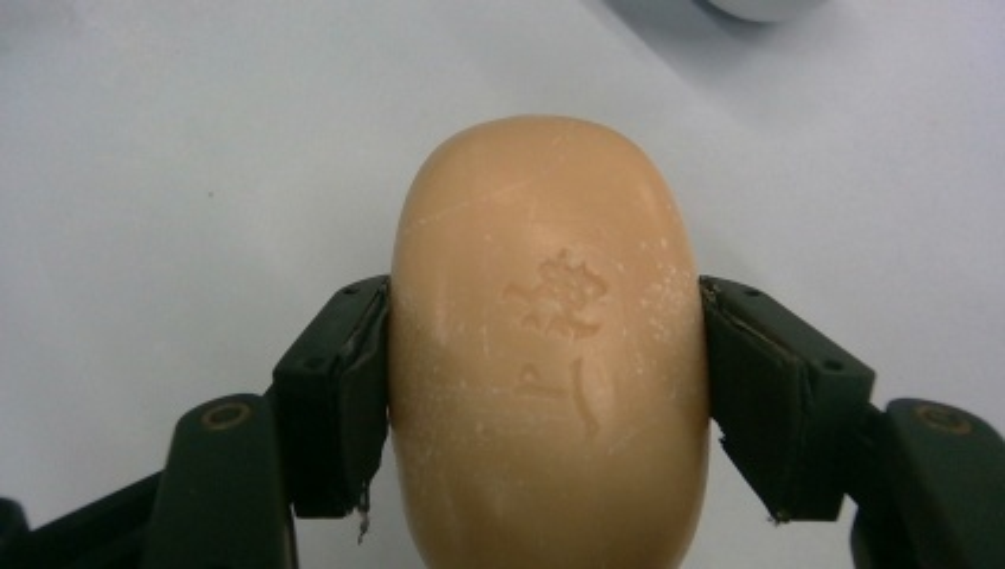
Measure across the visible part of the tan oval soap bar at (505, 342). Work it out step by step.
Actual size ≈ 5.2 cm
Edges: (392, 342), (702, 342)
Apparent size = 702 - 392 = 310 px
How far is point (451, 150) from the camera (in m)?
0.094
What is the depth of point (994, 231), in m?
0.202
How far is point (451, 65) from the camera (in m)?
0.210
